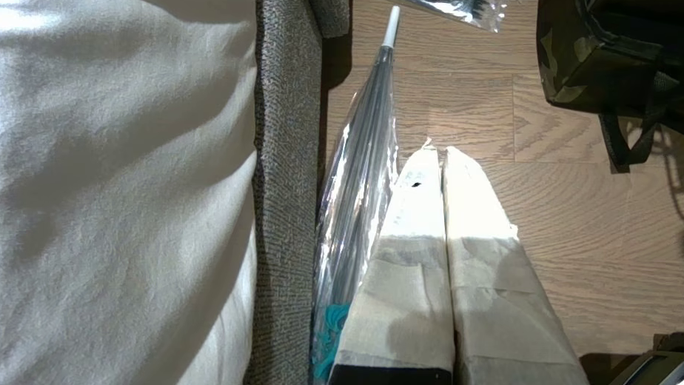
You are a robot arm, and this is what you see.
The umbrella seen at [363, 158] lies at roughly 0.660 m from the camera.
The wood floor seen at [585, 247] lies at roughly 0.623 m from the camera.
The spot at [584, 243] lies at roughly 0.624 m from the camera.
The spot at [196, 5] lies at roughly 0.260 m from the camera.
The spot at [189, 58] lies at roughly 0.249 m from the camera.
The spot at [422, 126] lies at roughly 0.684 m from the camera.
